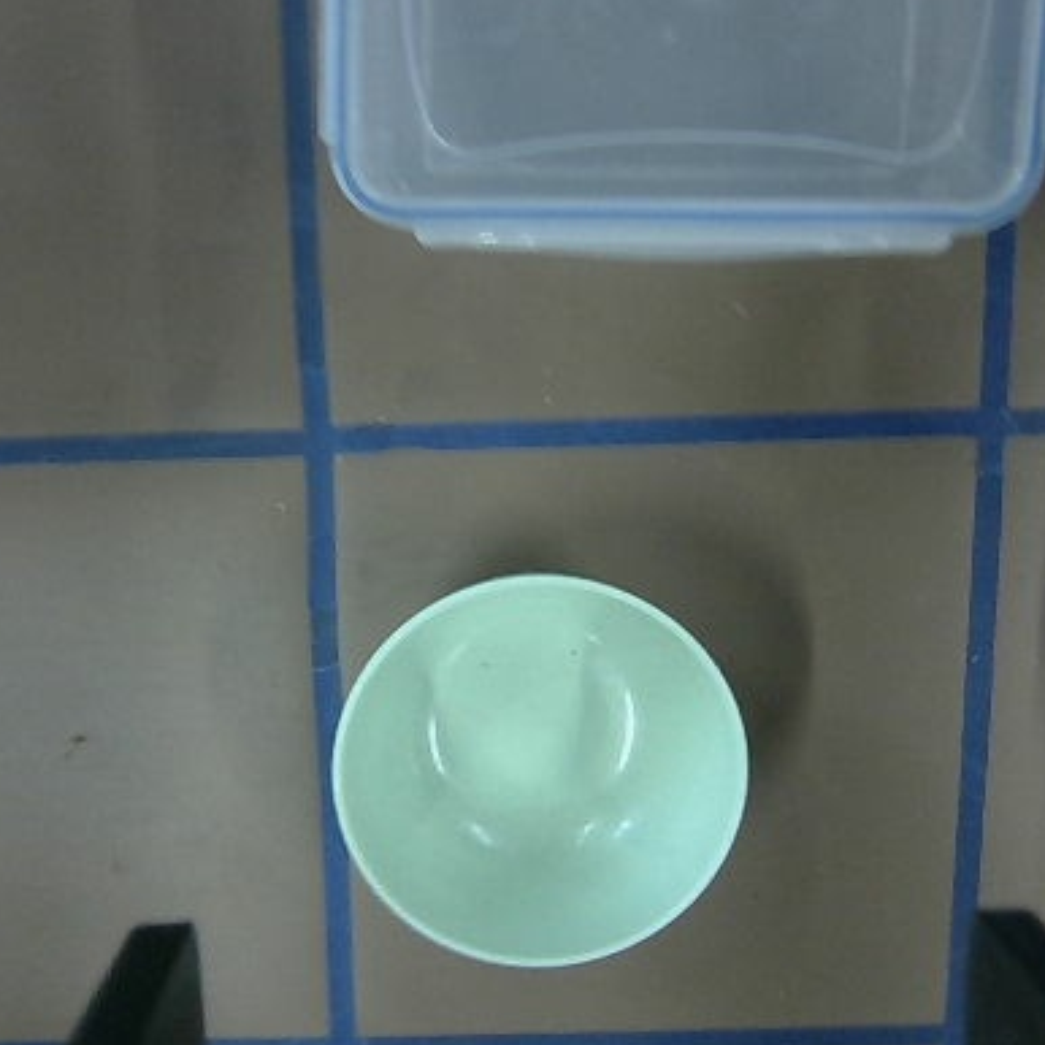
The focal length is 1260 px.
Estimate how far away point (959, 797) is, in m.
0.47
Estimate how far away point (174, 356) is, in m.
0.44
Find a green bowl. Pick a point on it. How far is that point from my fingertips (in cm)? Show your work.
Where the fingertips would meet: pixel (574, 946), depth ≈ 16.0 cm
Green bowl: pixel (540, 756), depth ≈ 46.3 cm
Forward = object depth − fingertip depth = 46.3 − 16.0 = 30.3 cm
Right of the fingertips ≈ 1.0 cm
Down from the fingertips ≈ 3.9 cm
Straight-line distance = √(forward² + right² + down²) = √(30.3² + 1.0² + 3.9²) = 30.6 cm
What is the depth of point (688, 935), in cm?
48.0
